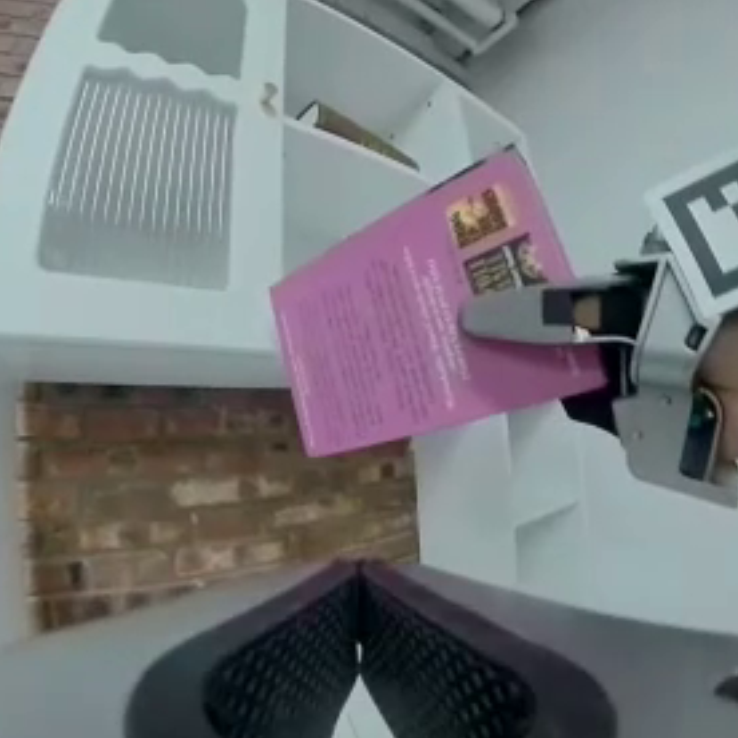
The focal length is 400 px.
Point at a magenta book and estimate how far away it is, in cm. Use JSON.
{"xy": [383, 364], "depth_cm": 29.1}
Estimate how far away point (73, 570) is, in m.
0.508
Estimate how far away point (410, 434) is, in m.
0.281
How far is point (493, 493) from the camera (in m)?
0.652
